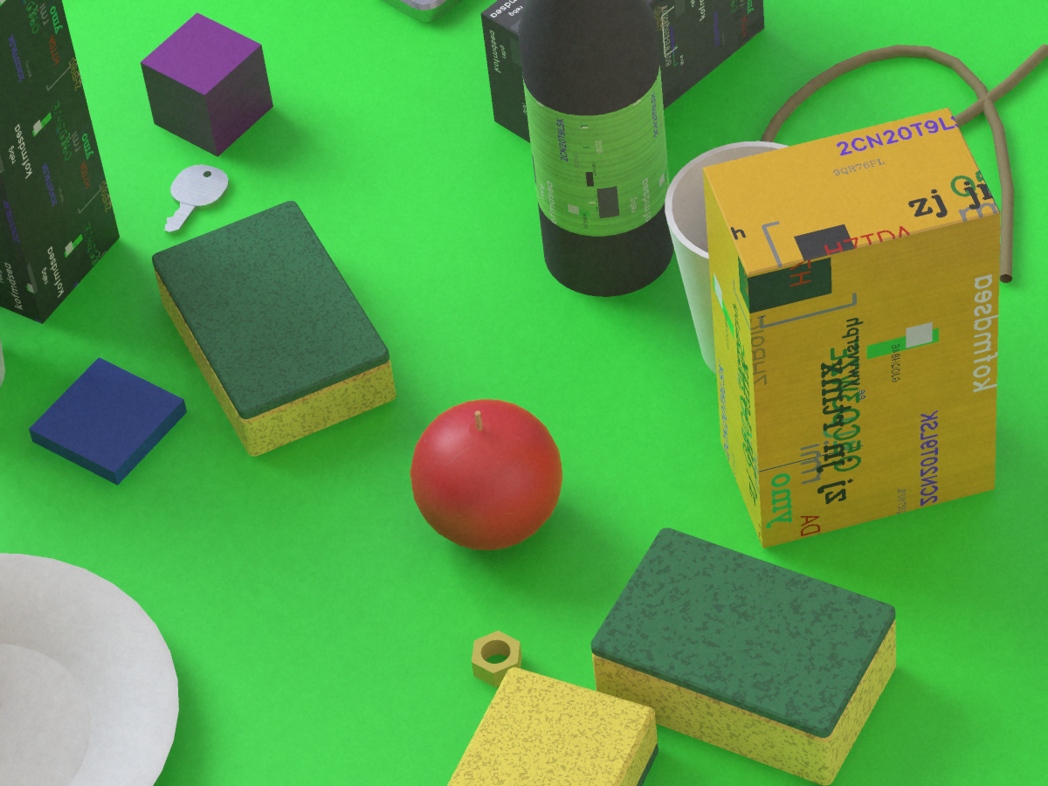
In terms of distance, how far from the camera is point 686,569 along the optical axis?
146.9 centimetres

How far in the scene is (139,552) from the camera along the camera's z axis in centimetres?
155.1

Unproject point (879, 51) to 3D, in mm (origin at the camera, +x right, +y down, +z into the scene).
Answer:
(170, -163, 1709)

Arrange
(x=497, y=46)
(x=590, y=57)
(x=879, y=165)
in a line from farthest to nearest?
(x=497, y=46)
(x=590, y=57)
(x=879, y=165)

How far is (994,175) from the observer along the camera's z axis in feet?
5.435

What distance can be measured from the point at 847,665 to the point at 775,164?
0.202 metres

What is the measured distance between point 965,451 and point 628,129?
20.3 centimetres

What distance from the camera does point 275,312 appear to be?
5.231 ft

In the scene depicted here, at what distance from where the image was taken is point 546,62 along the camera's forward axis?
1.527 meters

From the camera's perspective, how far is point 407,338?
1.621 meters

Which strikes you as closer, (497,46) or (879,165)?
(879,165)

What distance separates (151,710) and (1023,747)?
0.357m

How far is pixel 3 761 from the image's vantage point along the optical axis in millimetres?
1478

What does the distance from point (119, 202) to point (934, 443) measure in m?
0.427

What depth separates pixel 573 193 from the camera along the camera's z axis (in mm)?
1580

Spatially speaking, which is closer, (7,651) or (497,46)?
(7,651)

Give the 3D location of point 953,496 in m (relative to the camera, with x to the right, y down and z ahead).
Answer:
(0.183, 0.044, 1.529)
